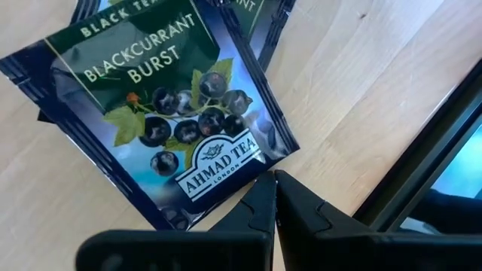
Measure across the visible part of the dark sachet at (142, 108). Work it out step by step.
Real size ≈ 7.1 cm
Opposite edges: (84, 151), (242, 37)
Size in the image = sqrt((242 - 84)^2 + (151 - 37)^2) = 195 px
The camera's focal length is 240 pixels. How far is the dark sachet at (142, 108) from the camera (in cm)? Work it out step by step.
Distance from the camera = focal length * real size / size in the image = 240 * 7.1 / 195 = 8.7 cm
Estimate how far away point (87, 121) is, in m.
0.083
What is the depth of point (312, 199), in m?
0.074
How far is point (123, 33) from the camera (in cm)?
8.2
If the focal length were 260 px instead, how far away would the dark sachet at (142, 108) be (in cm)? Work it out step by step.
Distance from the camera = focal length * real size / size in the image = 260 * 7.1 / 195 = 9.5 cm
